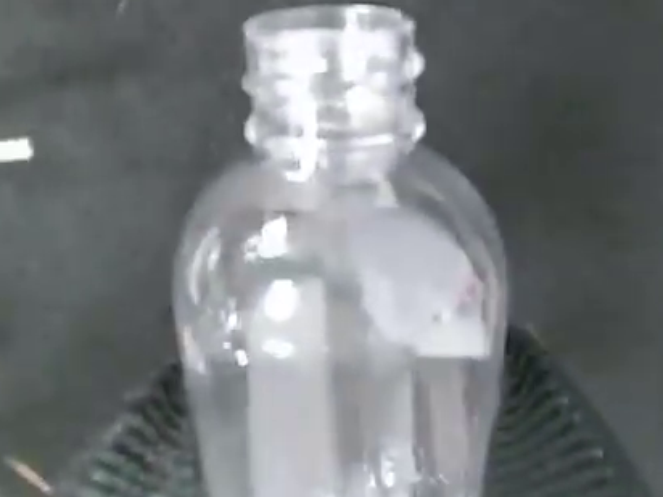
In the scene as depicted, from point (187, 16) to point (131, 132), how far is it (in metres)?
0.026

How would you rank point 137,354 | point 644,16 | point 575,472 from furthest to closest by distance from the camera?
point 137,354 > point 644,16 > point 575,472

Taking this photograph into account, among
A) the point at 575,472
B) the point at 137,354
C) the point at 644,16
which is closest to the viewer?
the point at 575,472

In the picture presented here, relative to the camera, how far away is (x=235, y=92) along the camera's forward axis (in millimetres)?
142

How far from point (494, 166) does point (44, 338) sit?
10.9 centimetres

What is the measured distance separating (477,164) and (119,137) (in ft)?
0.234

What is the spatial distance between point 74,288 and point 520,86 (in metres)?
0.105

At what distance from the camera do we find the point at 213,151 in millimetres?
148

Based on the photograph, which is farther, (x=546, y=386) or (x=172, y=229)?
(x=172, y=229)

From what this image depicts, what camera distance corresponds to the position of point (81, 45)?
5.55 inches

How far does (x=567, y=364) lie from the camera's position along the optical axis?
0.167m

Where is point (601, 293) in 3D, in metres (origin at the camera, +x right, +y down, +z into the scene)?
(0.059, 0.010, 0.156)

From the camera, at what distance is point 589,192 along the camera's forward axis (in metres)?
0.145

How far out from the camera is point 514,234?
151mm

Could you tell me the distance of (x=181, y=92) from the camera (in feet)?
0.469

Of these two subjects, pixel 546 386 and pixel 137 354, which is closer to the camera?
pixel 546 386

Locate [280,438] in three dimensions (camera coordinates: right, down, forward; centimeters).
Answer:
(-0.8, 2.9, 11.3)

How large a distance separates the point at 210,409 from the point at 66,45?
0.074 meters

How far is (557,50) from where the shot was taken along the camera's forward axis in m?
0.133

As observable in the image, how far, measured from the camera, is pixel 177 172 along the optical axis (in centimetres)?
15.1

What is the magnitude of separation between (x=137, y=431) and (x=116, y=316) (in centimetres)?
6.7

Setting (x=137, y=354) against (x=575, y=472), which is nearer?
(x=575, y=472)

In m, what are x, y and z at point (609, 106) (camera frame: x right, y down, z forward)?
(0.053, -0.027, 0.136)
